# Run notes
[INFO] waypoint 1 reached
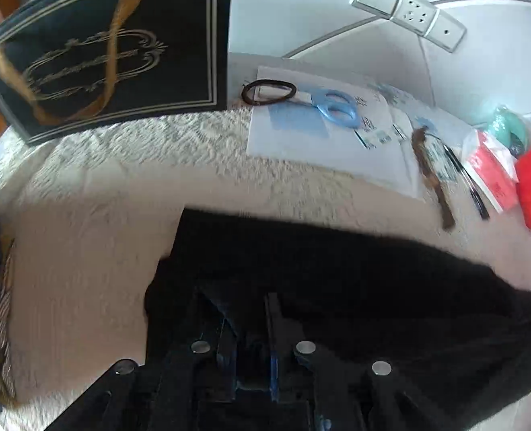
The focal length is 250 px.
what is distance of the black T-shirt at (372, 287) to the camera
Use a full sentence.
The camera's distance to the black T-shirt at (372, 287) comes out to 7.2 inches.

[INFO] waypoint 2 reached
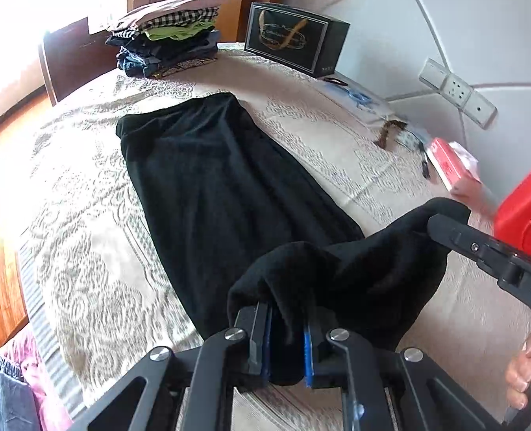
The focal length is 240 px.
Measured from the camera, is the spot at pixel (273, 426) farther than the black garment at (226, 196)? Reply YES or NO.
NO

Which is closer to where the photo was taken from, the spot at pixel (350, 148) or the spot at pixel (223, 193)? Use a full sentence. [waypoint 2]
Comparing the spot at pixel (350, 148) with the spot at pixel (223, 193), the nearer to the camera is the spot at pixel (223, 193).

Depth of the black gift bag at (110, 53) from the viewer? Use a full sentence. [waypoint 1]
In camera coordinates, the black gift bag at (110, 53) has a depth of 6.5 inches.

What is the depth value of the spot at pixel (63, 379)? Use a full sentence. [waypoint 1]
The camera is separated from the spot at pixel (63, 379) by 4.8 inches.

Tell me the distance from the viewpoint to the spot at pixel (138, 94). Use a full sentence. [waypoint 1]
The range from the camera to the spot at pixel (138, 94) is 8.5 inches.

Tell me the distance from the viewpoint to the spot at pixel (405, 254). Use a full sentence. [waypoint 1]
Seen from the camera, the spot at pixel (405, 254) lies at a depth of 7.9 inches.

